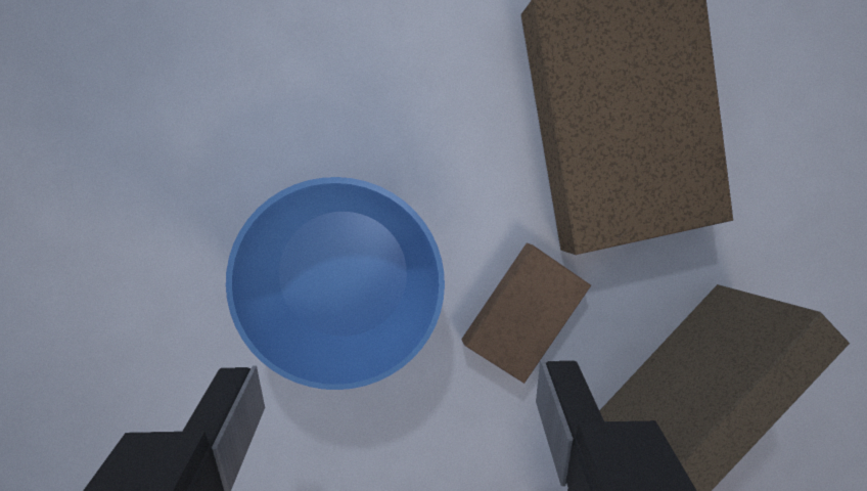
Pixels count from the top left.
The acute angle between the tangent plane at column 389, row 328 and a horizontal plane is 49°.
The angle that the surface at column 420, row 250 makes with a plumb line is 28°.
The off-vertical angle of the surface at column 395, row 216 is 31°.
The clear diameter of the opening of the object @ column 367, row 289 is 83mm.
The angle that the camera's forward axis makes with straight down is 8°.
